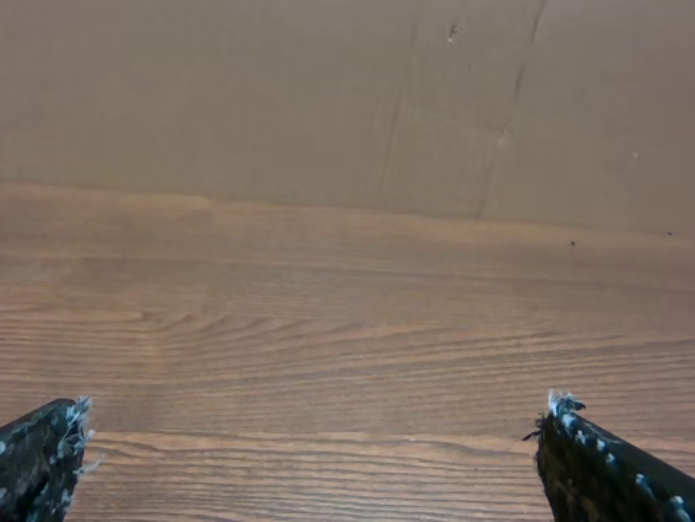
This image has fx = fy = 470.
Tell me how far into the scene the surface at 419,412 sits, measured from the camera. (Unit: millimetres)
334 millimetres
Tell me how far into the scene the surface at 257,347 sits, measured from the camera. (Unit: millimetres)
365 millimetres
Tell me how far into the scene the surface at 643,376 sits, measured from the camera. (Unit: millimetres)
413 millimetres
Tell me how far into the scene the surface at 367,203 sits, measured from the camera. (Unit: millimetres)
641 millimetres
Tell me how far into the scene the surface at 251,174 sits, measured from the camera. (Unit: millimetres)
600 millimetres
